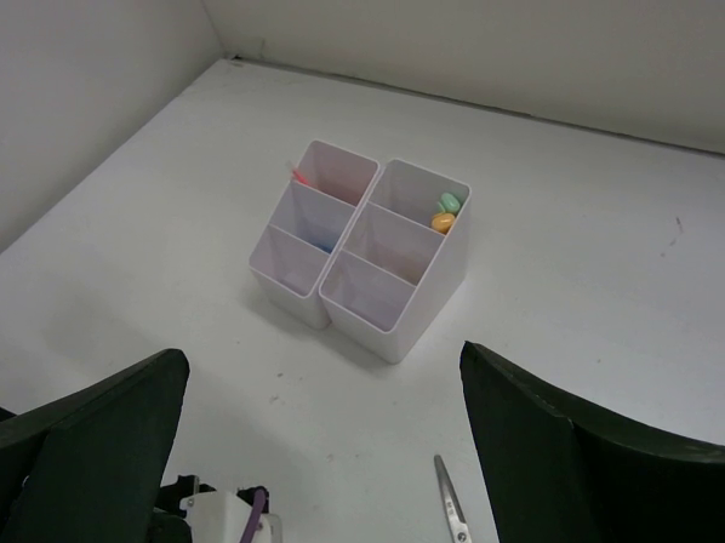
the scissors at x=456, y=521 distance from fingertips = 330 millimeters
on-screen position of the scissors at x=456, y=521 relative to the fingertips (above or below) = below
